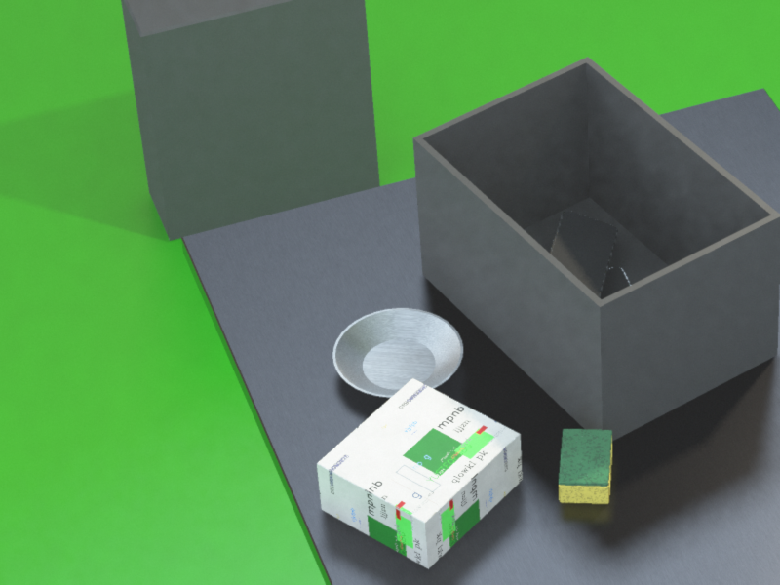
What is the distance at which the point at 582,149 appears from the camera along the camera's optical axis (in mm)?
3915

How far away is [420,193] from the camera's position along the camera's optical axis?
3.79m

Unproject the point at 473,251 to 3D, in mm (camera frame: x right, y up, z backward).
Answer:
(100, 50, -3726)

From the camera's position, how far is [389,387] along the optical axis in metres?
3.73

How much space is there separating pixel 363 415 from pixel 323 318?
183 millimetres

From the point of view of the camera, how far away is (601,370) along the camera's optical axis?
140.17 inches

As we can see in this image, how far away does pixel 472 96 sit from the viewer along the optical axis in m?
5.68

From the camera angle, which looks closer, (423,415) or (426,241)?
(423,415)

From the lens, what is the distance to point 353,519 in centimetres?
355.8

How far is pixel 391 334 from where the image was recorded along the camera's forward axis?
3797 mm

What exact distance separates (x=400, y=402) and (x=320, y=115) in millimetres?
1799

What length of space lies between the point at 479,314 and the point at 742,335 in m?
0.33

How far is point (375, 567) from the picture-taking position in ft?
11.55

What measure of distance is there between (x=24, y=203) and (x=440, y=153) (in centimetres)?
189.4

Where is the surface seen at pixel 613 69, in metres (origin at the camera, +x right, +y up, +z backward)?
(0.411, 0.409, -5.709)

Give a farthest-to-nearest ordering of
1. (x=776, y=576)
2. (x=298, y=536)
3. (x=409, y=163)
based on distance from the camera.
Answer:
(x=409, y=163) > (x=298, y=536) > (x=776, y=576)

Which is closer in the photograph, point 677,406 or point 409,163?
point 677,406
